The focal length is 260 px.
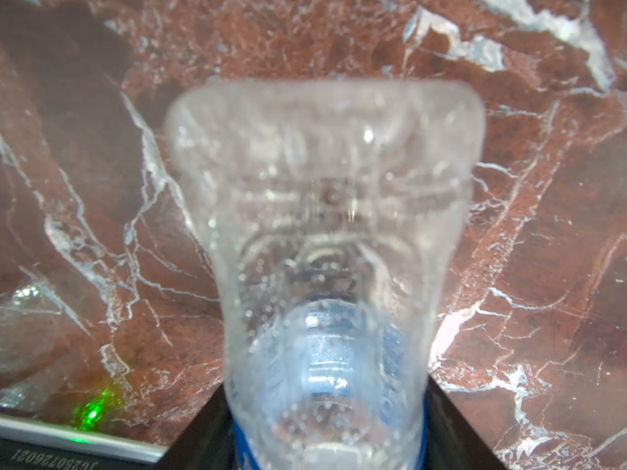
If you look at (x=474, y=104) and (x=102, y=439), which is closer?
(x=474, y=104)

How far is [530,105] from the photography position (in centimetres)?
9.2

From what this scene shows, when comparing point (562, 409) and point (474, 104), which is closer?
point (474, 104)

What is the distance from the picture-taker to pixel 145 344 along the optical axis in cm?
11.8

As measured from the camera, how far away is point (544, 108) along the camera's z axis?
0.093m

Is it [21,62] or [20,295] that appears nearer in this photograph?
[21,62]

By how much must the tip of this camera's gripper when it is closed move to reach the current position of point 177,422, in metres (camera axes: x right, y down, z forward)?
(-0.072, 0.037, 0.042)

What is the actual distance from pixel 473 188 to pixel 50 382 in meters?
0.196

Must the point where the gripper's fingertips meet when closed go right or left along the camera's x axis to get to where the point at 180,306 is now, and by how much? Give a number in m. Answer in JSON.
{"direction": "left", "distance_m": 0.059}

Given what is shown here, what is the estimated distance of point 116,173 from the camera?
9.3 centimetres

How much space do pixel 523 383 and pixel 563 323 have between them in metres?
0.040

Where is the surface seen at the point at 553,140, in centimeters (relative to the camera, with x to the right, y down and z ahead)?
(9.4, -3.4, 9.7)

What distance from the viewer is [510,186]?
10.3cm

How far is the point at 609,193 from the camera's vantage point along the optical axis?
0.107 m

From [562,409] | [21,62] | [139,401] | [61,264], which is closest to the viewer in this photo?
[21,62]

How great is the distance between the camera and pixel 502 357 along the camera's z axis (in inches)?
5.35

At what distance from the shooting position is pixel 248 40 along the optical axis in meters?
0.082

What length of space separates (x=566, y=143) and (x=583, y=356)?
0.392 ft

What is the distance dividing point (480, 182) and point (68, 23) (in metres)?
0.143

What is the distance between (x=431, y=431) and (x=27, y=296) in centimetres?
15.0

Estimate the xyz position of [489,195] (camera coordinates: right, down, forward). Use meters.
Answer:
(0.072, -0.015, 0.104)

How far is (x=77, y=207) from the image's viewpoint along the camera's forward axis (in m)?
0.097

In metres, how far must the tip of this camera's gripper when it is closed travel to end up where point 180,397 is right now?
0.080

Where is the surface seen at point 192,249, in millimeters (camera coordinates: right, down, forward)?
(-46, 5, 104)

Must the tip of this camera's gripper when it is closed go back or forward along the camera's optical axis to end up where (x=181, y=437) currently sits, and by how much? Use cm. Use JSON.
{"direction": "back", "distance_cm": 2.7}

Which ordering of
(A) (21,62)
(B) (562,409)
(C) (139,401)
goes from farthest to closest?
(B) (562,409), (C) (139,401), (A) (21,62)

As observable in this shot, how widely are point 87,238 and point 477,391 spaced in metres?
0.197
